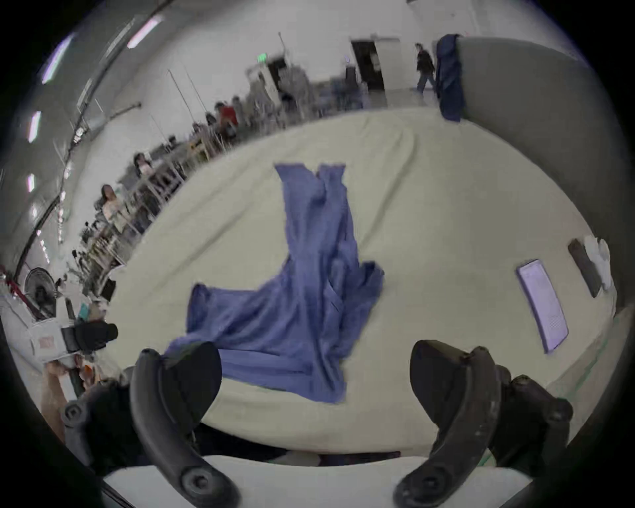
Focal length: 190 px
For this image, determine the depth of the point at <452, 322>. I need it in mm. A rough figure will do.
209
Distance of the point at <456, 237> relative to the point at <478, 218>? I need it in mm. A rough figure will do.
87
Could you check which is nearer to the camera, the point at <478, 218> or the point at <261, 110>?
point at <478, 218>
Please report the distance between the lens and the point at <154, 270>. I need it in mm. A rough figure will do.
517
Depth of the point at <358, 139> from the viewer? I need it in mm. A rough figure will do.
645
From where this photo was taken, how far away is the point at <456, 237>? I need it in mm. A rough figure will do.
284
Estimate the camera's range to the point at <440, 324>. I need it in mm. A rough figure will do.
215
